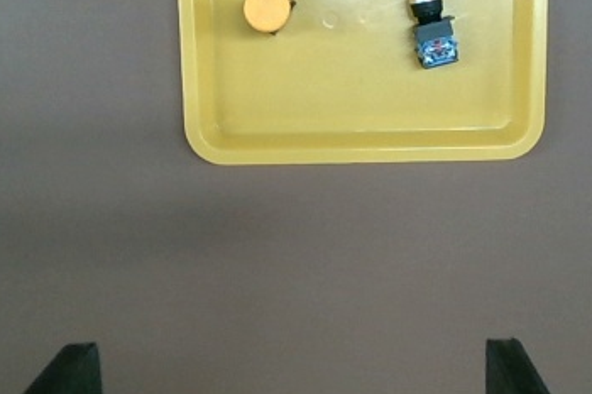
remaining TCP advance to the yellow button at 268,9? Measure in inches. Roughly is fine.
16 inches

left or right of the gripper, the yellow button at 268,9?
left

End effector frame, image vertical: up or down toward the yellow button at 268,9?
up

